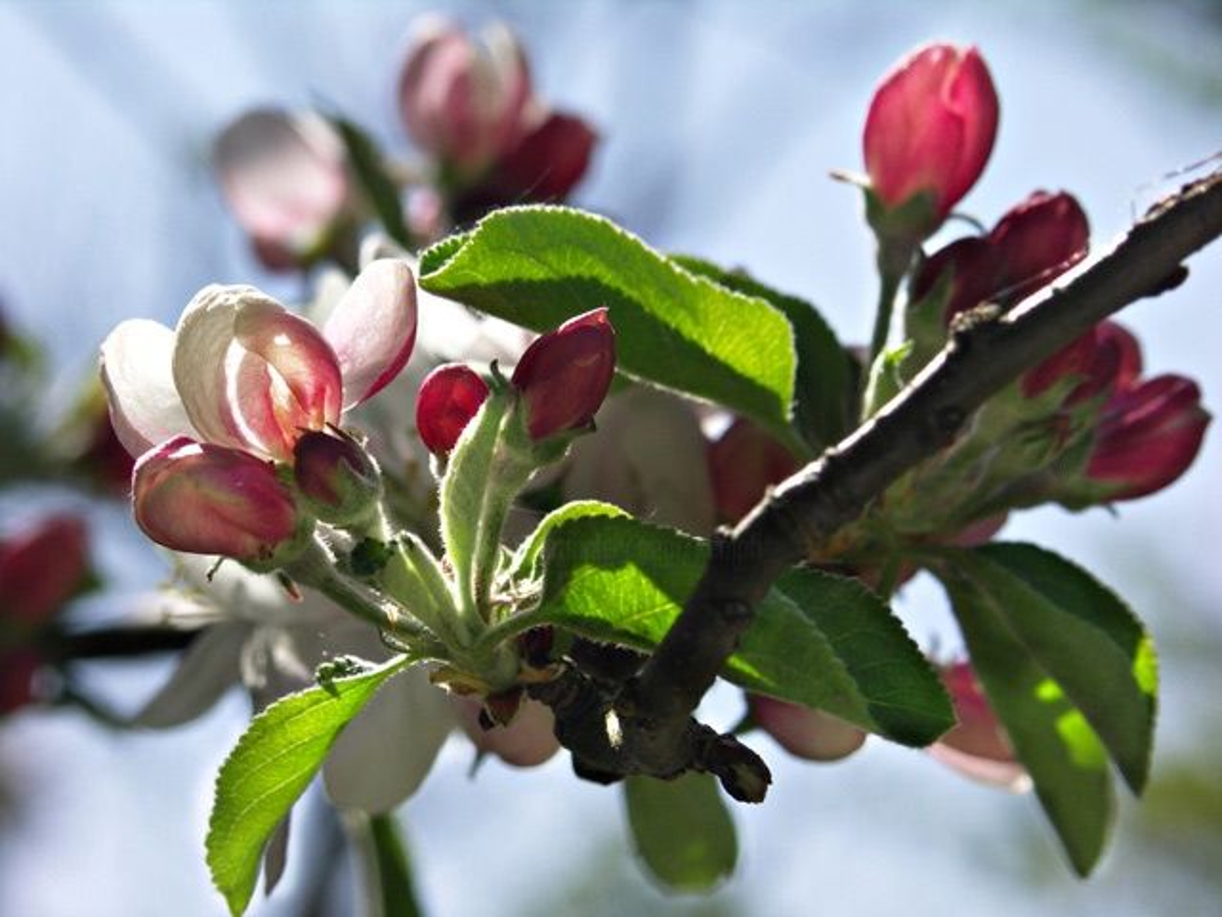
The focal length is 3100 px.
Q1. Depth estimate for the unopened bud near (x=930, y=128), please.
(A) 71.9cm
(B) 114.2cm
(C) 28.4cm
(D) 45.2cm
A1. (C) 28.4cm

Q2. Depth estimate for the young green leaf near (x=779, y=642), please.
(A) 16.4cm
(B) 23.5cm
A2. (B) 23.5cm

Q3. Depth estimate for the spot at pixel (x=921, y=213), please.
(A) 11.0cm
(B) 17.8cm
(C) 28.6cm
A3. (C) 28.6cm

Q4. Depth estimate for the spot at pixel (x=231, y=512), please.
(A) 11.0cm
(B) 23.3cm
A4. (B) 23.3cm

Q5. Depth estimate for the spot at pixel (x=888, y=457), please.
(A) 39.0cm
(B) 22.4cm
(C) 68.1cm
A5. (B) 22.4cm

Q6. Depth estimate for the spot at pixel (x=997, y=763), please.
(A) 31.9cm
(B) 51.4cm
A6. (A) 31.9cm

